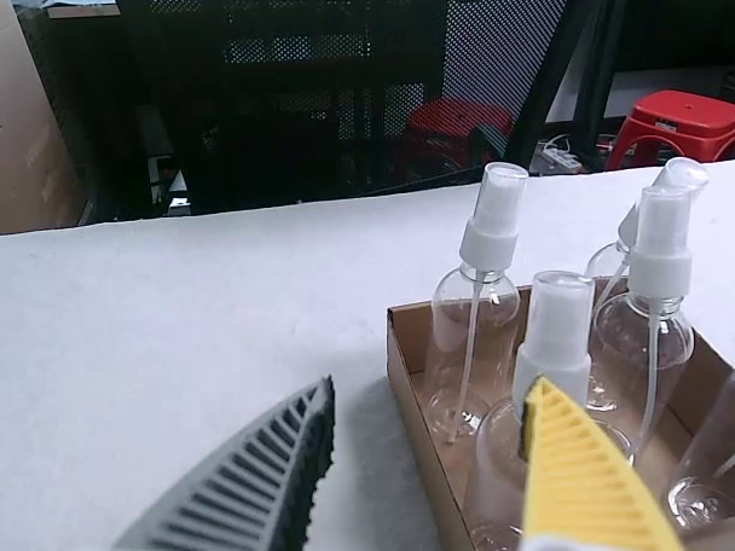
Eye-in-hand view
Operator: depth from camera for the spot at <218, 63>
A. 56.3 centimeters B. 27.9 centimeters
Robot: A. 56.3 centimeters
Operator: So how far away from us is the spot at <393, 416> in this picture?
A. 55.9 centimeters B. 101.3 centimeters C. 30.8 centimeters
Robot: C. 30.8 centimeters
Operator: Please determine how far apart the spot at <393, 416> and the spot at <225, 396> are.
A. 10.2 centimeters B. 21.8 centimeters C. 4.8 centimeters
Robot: A. 10.2 centimeters
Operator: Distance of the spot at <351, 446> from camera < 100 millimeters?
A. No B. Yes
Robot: A. No
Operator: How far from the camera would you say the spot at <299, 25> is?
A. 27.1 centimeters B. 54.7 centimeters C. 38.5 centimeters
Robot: B. 54.7 centimeters
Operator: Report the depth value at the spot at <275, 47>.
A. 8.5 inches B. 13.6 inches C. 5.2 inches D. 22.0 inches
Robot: D. 22.0 inches
